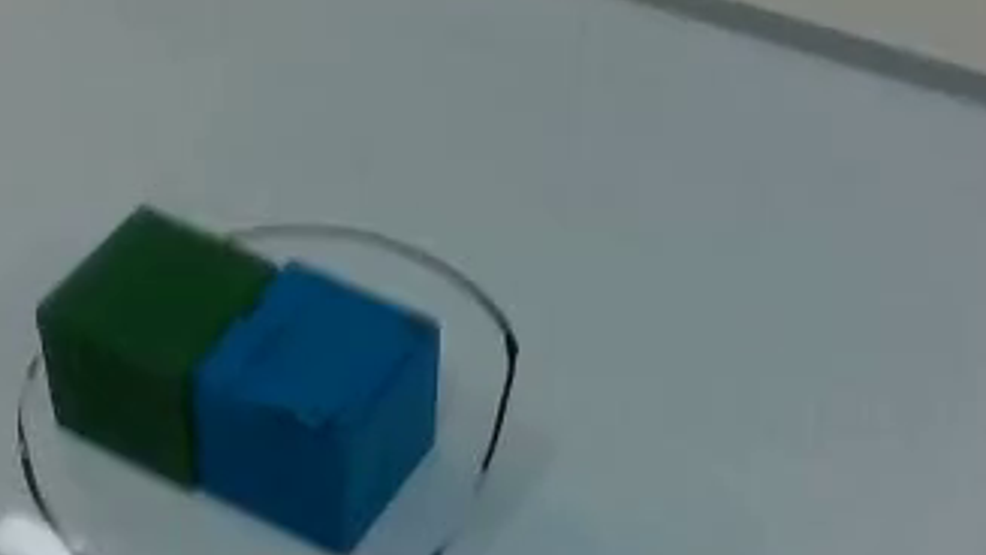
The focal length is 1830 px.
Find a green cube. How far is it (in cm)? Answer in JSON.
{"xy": [134, 321], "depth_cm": 49.9}
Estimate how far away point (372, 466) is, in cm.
49.6
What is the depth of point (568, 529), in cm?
51.7
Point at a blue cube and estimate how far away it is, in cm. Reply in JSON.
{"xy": [315, 399], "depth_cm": 47.8}
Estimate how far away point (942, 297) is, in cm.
58.5
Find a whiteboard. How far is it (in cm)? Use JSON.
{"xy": [897, 490], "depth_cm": 53.0}
